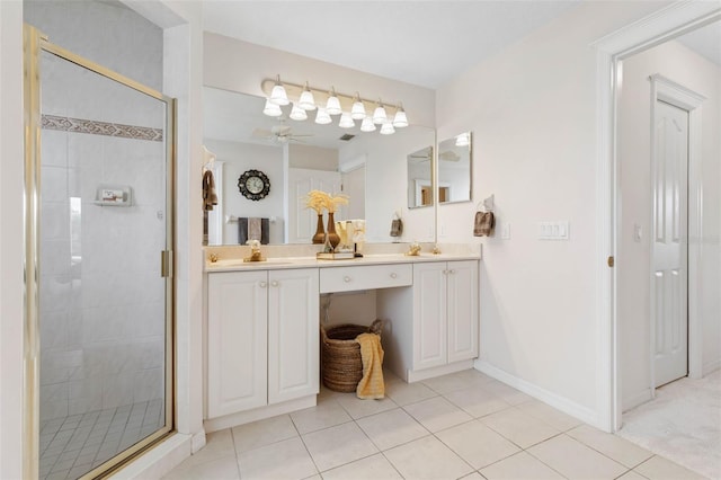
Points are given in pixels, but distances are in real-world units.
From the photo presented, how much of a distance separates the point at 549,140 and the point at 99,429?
116 inches

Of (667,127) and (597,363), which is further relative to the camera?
(667,127)

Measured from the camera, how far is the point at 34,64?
101 centimetres

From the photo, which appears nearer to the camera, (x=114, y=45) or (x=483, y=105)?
(x=114, y=45)

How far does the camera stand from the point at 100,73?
4.55ft

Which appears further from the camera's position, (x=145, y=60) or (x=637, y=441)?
(x=145, y=60)

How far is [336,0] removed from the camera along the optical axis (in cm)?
189

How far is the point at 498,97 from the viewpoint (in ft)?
8.04

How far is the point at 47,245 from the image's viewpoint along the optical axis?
168 cm

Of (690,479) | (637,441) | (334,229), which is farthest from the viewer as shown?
(334,229)

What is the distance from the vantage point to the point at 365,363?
87.0 inches

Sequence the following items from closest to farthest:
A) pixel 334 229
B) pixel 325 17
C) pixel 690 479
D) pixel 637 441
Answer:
1. pixel 690 479
2. pixel 637 441
3. pixel 325 17
4. pixel 334 229

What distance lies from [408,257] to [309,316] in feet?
2.82

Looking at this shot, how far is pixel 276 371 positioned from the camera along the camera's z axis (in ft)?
6.31

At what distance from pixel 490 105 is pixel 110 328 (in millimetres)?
2907

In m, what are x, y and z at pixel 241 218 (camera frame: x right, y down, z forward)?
(-0.81, -0.15, 2.31)

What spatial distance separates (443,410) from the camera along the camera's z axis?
202cm

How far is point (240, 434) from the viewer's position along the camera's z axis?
5.86ft

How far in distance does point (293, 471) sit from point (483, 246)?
1924 mm

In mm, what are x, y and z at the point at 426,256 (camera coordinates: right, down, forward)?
(518, 128, 2658)

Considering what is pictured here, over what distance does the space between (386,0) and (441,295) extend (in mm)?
1889

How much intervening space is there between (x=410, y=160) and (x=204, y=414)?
237 centimetres

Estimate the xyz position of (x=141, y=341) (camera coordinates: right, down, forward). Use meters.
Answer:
(-1.26, 0.59, 1.95)
